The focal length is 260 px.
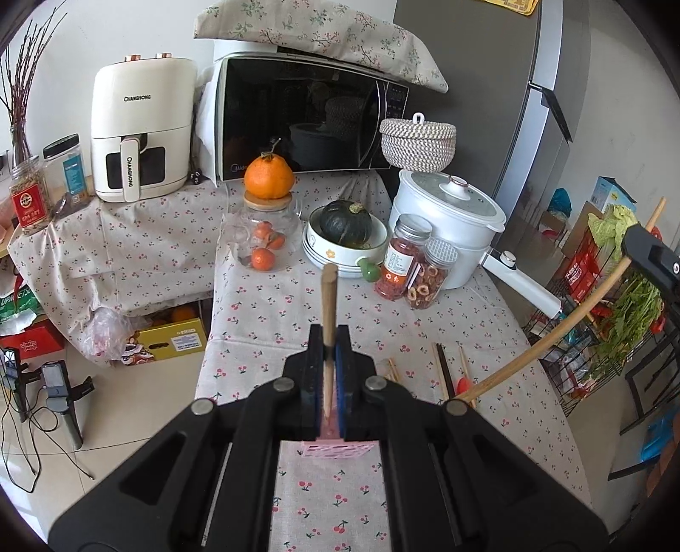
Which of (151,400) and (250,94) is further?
(151,400)

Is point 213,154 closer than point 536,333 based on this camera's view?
Yes

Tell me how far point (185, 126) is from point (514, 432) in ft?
2.616

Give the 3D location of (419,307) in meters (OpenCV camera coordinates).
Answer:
(0.164, 0.073, 0.448)

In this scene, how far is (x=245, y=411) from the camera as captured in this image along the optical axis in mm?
63

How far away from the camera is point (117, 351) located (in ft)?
1.305

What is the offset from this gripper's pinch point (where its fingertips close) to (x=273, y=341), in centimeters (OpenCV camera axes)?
(-7.6, 6.9, 22.1)

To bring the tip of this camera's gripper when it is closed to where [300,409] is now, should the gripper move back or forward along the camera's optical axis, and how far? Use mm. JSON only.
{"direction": "back", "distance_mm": 60}

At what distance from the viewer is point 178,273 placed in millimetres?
522

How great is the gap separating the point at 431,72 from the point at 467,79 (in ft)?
0.560

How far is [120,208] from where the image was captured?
391 mm

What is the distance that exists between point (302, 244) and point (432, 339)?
305mm

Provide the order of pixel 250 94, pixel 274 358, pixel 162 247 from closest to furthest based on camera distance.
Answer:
pixel 274 358 → pixel 250 94 → pixel 162 247

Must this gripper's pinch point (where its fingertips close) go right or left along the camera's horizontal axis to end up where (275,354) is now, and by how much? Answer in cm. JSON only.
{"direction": "left", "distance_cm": 7.1}

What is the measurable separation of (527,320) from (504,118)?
0.547 m

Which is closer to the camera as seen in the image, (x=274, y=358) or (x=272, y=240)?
(x=274, y=358)

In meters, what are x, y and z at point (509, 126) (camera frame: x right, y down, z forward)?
(0.469, -0.365, 0.481)

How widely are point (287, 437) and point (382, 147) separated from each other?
55.7 cm

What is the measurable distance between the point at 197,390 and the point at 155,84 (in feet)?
1.644

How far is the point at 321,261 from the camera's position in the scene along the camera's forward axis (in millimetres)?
453

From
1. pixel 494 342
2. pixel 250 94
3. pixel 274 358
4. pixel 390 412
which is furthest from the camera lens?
pixel 494 342

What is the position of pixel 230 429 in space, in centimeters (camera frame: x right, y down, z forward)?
(-2.9, 4.7, 6.2)

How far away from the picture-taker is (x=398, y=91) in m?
0.511

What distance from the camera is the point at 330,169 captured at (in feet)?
1.898

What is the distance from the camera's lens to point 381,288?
455mm

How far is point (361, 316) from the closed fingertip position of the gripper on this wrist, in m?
0.294

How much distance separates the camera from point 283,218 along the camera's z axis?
0.438m
